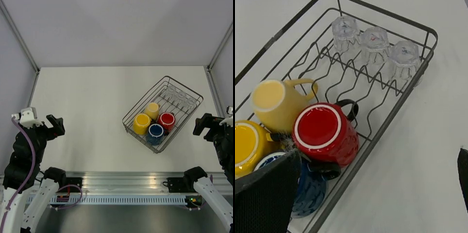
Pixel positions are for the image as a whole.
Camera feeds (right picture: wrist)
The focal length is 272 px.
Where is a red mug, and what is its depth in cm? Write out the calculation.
Location: (323, 133)
Edges: (319, 161), (336, 104)
Apparent span = √((336 − 319)² + (161 − 104)²) = 59 px
Physical span ≈ 8.6 cm
Distance = focal length × physical span / apparent span = 272 × 8.6 / 59 = 39.6 cm
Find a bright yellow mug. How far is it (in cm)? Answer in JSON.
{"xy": [238, 148], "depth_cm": 38.9}
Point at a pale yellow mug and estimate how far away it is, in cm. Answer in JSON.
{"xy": [274, 103], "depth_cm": 39.5}
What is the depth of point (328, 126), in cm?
38.9
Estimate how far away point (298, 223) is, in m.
0.436
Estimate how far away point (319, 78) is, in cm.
55.2
